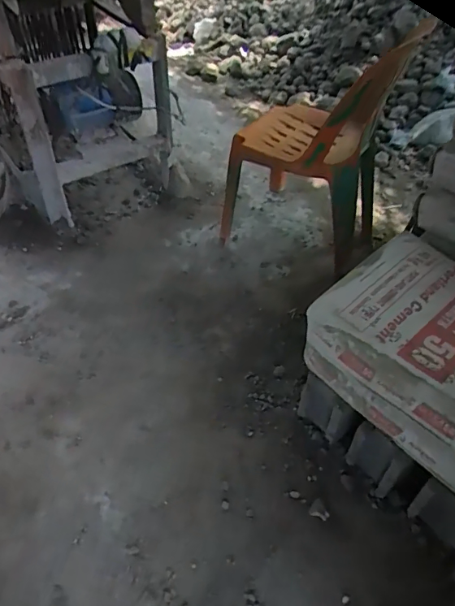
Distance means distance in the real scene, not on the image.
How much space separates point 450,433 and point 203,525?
0.58 m

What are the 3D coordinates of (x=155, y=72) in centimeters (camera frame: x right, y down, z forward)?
(-24.7, -79.1, 164.0)

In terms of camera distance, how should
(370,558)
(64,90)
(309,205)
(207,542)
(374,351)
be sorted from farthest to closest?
(309,205) > (64,90) > (370,558) > (207,542) > (374,351)

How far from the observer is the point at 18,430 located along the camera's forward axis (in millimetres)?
1252

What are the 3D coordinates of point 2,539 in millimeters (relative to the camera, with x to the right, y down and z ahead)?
(-500, 527, 1064)

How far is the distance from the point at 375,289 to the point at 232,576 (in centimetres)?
69.3

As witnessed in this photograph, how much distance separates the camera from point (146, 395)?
1.32 metres

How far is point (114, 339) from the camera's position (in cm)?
146.6

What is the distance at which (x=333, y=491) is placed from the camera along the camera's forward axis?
3.799ft

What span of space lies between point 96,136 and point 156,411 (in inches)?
42.28

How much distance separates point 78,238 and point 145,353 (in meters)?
0.66

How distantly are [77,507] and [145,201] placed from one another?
4.266 ft

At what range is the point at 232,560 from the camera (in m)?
1.05

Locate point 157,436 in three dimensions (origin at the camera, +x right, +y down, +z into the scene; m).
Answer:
(-0.182, 0.346, 1.237)

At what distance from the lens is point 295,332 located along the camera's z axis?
1.53 meters

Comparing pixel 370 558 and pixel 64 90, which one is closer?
pixel 370 558

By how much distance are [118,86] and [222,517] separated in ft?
4.65

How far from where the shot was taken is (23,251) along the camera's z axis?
5.763 feet

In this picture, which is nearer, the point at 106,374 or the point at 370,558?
the point at 370,558

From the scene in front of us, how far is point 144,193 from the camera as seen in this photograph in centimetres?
207.8

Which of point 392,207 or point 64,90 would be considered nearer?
point 64,90

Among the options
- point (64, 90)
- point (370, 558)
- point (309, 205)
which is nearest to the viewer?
point (370, 558)

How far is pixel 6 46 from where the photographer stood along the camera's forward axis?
1.40 metres
